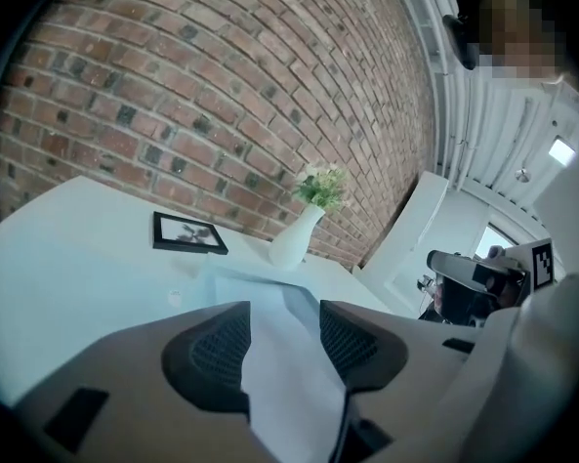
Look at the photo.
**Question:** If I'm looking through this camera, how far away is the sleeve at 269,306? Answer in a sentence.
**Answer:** The sleeve at 269,306 sits 242 mm from the camera.

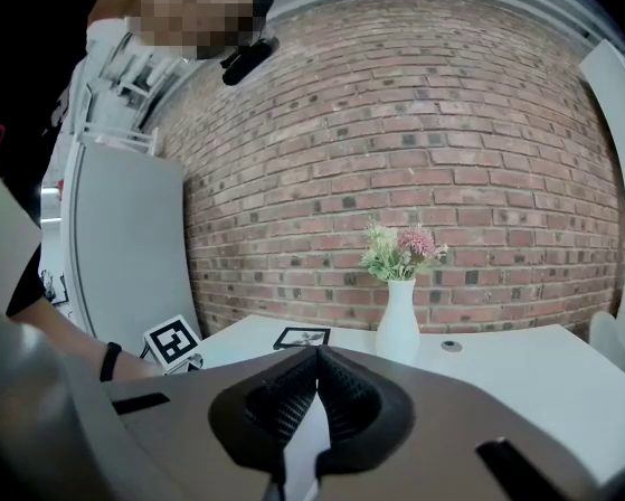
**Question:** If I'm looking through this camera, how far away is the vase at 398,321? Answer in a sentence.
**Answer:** The vase at 398,321 sits 313 mm from the camera.

